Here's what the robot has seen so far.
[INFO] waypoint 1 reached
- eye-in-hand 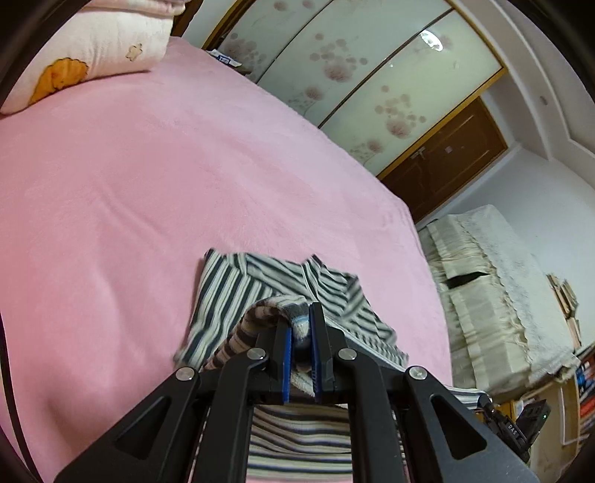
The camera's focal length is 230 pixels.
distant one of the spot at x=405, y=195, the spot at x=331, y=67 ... the spot at x=405, y=195
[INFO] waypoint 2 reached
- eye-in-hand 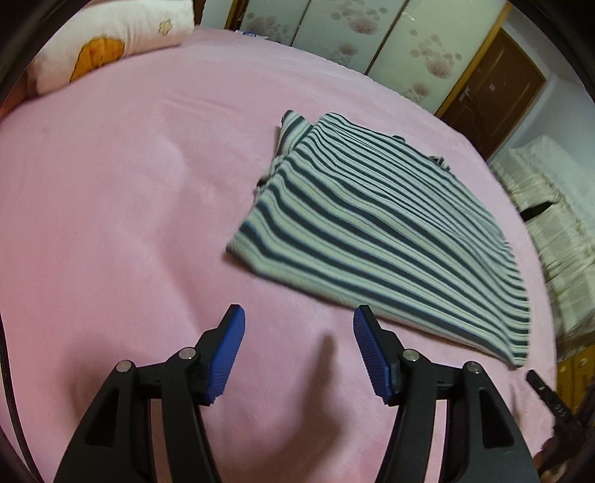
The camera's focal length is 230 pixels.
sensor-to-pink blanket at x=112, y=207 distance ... 14 centimetres
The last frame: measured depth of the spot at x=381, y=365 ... 7 centimetres
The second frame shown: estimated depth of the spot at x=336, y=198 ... 20 centimetres
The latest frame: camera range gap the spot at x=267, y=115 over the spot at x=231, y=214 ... 11 centimetres
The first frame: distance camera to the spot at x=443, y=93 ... 130 centimetres
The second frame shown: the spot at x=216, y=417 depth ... 9 centimetres
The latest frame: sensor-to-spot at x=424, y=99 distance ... 144 centimetres
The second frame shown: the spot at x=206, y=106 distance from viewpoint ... 25 centimetres
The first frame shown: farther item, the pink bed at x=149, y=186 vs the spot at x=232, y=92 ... the spot at x=232, y=92
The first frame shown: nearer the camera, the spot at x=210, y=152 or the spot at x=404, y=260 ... the spot at x=210, y=152
